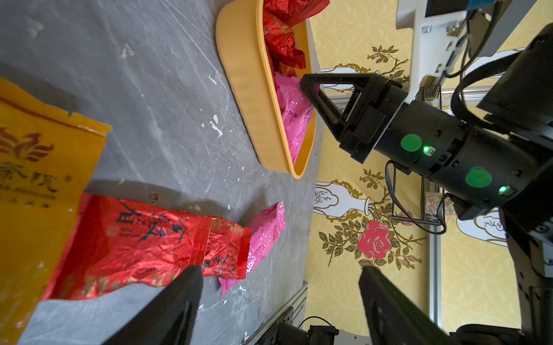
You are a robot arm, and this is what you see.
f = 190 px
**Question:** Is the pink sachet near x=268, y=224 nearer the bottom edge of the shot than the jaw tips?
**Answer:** no

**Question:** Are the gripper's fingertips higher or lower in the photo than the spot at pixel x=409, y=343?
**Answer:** higher

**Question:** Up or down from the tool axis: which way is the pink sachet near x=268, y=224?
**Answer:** down

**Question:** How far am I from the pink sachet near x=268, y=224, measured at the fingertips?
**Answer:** 186 millimetres

